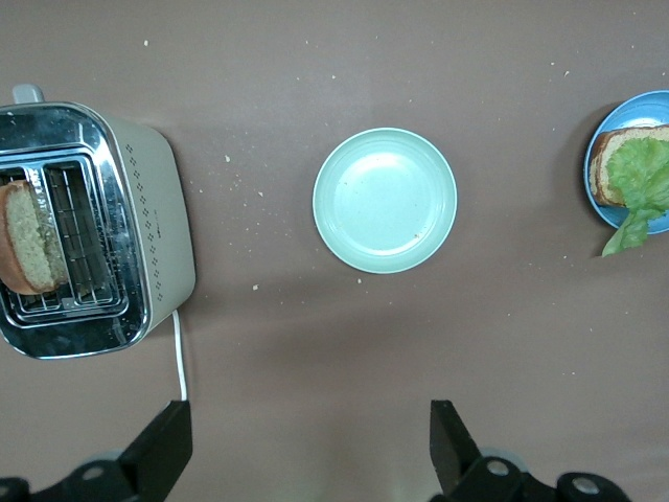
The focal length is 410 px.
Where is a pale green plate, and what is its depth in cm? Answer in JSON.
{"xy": [385, 200], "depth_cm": 57.0}
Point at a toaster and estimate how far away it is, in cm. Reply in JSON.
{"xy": [146, 229], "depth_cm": 41.9}
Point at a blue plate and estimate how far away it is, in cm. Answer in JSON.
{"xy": [644, 104], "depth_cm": 56.3}
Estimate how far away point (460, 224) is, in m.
0.588
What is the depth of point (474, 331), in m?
0.618
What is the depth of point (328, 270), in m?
0.590
